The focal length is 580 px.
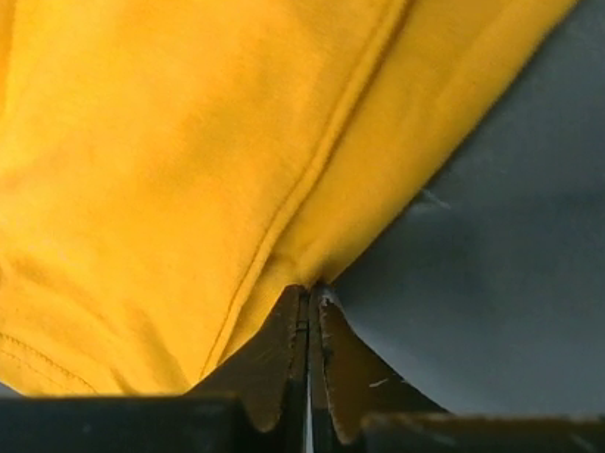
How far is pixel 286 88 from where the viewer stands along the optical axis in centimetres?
12.4

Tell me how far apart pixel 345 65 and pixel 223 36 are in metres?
0.030

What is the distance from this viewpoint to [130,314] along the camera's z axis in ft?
0.582

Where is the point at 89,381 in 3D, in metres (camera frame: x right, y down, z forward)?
(-0.074, 0.054, 0.200)

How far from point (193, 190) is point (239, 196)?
1.4 cm

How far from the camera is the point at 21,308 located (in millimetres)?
201

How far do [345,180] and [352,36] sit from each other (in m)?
0.031

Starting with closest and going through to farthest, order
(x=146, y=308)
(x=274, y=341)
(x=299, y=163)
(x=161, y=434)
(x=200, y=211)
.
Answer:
(x=161, y=434) → (x=274, y=341) → (x=299, y=163) → (x=200, y=211) → (x=146, y=308)

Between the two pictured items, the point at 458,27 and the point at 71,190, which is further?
the point at 71,190

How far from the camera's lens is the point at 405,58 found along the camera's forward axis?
11.3 cm

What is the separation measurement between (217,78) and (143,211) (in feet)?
0.155

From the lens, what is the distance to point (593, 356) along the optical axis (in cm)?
11.8

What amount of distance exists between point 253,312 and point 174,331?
0.105ft

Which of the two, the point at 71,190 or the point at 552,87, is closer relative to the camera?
the point at 552,87

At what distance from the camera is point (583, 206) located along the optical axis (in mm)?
109

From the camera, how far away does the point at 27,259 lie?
0.616ft

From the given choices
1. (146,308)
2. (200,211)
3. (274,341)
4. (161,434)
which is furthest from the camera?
(146,308)

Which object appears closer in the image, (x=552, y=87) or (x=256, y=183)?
(x=552, y=87)

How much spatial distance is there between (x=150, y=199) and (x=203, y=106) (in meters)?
0.034

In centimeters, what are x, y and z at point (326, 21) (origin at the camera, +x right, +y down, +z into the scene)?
(0.5, -4.1, 11.5)

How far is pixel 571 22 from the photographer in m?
0.100

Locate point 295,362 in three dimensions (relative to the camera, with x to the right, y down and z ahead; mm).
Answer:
(-1, 22, 93)

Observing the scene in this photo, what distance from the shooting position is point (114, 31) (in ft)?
0.466
